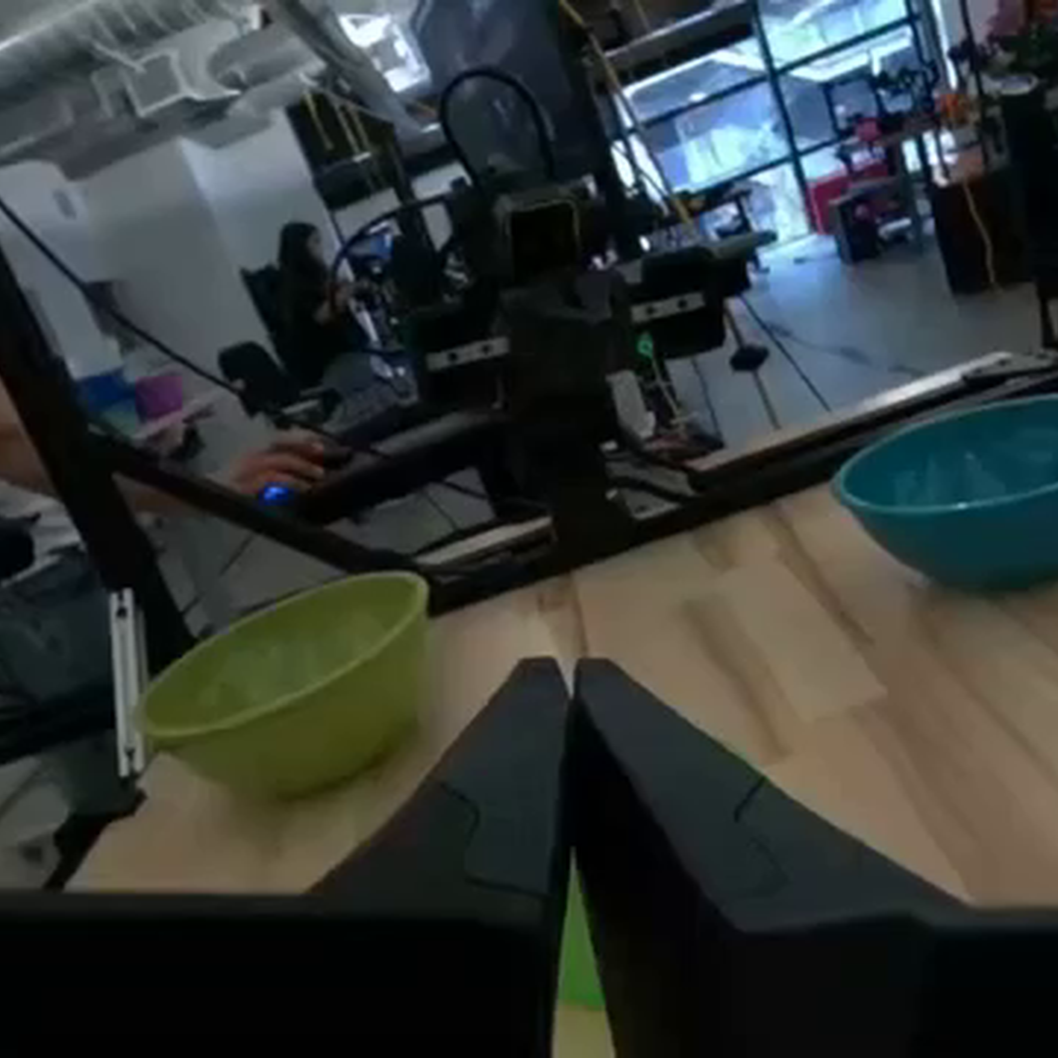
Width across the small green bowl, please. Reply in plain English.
About 15.5 centimetres across.

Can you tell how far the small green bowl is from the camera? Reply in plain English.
50.5 centimetres or so.

